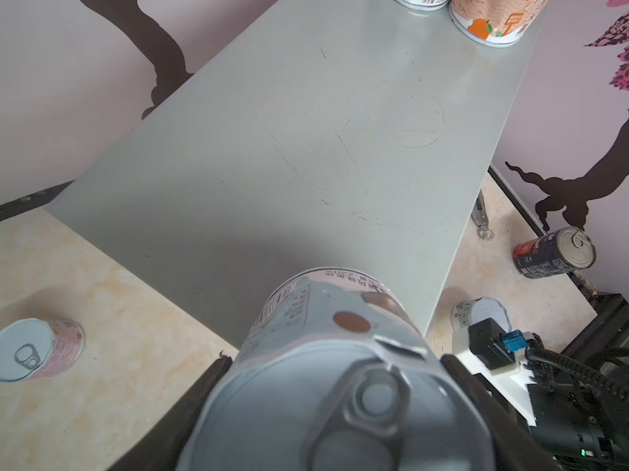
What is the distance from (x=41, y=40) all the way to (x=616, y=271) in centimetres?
106.5

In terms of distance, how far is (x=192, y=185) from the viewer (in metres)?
0.16

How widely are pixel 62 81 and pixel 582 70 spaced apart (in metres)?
0.86

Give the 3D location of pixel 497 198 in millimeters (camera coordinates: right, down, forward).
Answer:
(428, -83, 586)

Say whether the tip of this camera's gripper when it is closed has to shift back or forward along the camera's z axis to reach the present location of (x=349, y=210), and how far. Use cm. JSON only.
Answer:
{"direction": "forward", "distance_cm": 6.7}

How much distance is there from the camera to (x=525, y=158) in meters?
0.58

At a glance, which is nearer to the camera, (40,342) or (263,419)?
(263,419)

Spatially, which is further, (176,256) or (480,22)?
(480,22)

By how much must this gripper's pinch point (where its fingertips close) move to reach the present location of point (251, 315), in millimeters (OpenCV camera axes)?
(-37, -9, 44)

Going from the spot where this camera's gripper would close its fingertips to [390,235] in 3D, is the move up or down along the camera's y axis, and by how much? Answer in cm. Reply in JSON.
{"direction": "up", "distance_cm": 4.7}

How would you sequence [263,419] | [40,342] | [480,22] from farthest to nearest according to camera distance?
[40,342] → [480,22] → [263,419]

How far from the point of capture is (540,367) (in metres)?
0.24

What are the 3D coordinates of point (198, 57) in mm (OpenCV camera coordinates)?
(-206, -301, 475)

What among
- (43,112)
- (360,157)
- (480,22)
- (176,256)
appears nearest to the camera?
(176,256)

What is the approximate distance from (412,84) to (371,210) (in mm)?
111

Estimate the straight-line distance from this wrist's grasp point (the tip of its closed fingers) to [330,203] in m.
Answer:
0.09

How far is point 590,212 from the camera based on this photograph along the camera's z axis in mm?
518

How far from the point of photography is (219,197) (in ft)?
0.52

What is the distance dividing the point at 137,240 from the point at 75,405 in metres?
0.44

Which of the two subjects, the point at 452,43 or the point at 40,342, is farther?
the point at 40,342

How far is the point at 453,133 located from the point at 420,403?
0.18m

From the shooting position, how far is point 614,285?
53.8 centimetres

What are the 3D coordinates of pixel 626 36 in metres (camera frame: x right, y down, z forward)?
(0.491, -0.292, 0.367)

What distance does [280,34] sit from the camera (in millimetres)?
203

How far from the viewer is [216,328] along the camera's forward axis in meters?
0.14

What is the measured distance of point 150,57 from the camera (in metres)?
0.44

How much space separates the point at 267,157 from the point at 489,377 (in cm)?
26.9
